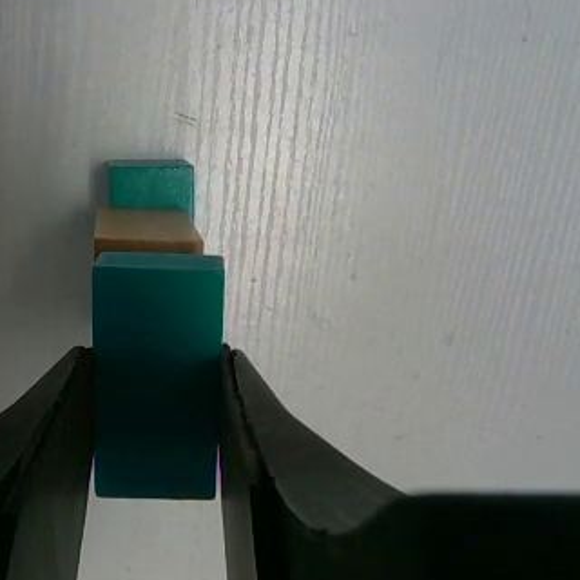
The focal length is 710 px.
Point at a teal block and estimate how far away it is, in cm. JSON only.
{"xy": [158, 305], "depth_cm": 13.5}
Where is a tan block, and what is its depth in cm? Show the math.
Location: (122, 229)
Opposite edges: (95, 232), (198, 232)
Apparent size = 198 − 95 = 103 px
Actual size ≈ 2.5 cm
Distance = focal length × actual size ÷ apparent size = 710 × 2.5 ÷ 103 = 17.2 cm
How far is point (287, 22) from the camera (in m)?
0.220
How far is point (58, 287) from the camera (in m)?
0.233
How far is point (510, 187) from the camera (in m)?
0.241
